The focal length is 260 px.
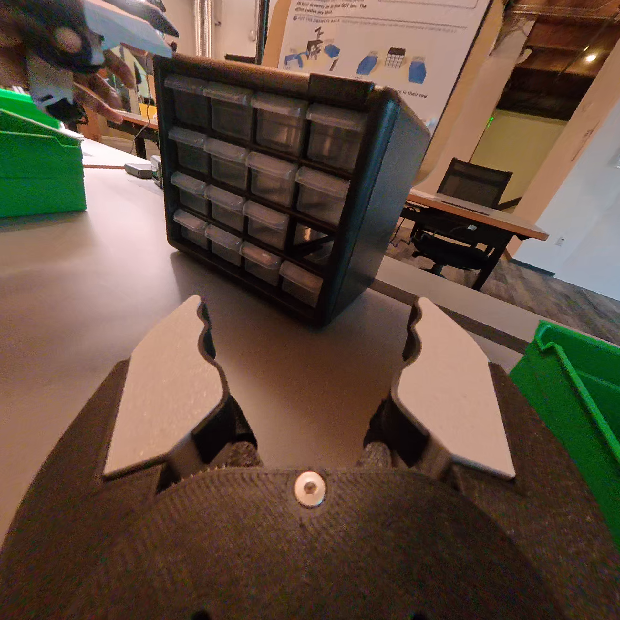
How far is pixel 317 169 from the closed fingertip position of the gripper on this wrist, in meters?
0.144

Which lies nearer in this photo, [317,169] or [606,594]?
[606,594]

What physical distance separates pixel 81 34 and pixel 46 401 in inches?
10.75

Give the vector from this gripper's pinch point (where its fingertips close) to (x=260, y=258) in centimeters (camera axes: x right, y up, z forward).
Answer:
(-5.5, 4.9, 14.8)

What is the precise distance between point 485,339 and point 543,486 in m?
0.366

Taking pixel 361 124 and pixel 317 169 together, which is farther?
pixel 317 169

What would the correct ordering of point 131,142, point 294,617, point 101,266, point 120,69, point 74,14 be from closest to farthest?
point 294,617 → point 74,14 → point 120,69 → point 101,266 → point 131,142

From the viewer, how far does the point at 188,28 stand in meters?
4.469

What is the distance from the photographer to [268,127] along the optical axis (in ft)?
0.785

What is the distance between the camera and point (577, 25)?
4.191m

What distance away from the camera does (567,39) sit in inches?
173.00

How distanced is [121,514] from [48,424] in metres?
0.165

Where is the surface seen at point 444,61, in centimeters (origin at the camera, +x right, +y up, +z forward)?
(17.4, 32.2, 33.8)

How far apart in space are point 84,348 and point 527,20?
7.741 m

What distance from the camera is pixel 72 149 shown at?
0.363m

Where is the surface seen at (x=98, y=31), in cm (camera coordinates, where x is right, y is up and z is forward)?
(-16.1, 21.2, 19.8)

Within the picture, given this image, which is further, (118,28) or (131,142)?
(131,142)

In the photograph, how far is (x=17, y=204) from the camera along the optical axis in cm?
34.6

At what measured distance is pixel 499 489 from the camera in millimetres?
54

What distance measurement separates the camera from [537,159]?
4965mm

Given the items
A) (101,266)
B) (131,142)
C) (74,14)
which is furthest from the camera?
(131,142)

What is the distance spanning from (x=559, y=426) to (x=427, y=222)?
1.660m

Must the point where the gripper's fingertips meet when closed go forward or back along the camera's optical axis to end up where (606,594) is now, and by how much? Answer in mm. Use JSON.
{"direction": "back", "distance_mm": 103}

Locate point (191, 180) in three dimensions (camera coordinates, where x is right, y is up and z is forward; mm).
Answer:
(-141, 154, 309)

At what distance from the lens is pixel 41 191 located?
35.9 cm

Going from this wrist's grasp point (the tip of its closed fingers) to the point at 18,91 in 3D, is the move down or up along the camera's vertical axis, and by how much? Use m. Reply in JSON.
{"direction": "up", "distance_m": 0.695}

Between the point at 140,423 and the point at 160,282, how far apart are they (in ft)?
0.918
